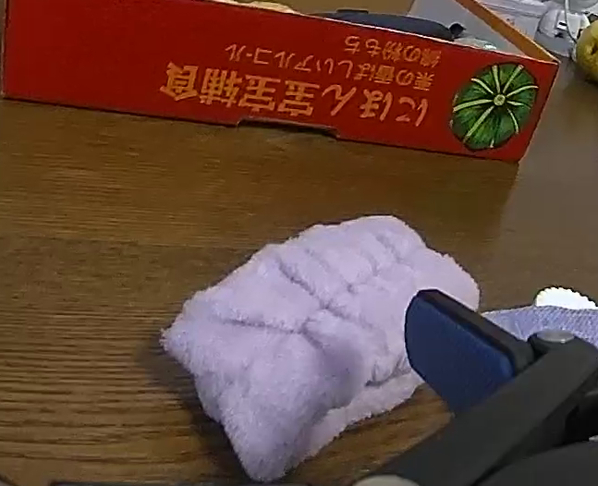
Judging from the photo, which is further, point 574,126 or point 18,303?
point 574,126

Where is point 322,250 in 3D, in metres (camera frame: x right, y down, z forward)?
(0.007, 0.002, 0.213)

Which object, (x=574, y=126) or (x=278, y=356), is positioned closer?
(x=278, y=356)

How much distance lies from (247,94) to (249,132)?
0.073 feet

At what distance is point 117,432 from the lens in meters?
0.193

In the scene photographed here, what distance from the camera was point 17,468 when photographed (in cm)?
17.2

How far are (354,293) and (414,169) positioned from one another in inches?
8.07

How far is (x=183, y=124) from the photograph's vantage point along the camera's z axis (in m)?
0.364

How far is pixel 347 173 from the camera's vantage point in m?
0.365

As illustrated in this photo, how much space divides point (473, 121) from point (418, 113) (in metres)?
0.039

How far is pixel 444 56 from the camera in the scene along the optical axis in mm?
372

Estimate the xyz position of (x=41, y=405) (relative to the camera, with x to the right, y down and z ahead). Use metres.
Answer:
(-0.075, 0.051, 0.193)

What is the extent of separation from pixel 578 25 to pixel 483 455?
788 mm

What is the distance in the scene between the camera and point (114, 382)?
0.685 feet

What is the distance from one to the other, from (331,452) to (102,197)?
0.153 m

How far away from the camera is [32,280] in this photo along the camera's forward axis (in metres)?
0.236

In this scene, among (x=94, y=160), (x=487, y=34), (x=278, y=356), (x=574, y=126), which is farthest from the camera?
(x=574, y=126)

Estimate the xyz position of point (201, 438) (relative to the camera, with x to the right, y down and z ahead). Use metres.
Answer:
(-0.027, 0.059, 0.200)

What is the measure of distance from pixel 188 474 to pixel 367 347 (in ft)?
0.203

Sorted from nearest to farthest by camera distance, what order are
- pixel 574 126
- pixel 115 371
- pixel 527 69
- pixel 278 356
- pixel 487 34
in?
pixel 278 356, pixel 115 371, pixel 527 69, pixel 487 34, pixel 574 126

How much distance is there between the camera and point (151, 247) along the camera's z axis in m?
0.270

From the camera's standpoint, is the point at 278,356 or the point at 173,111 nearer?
the point at 278,356

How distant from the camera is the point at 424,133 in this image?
40.1 cm
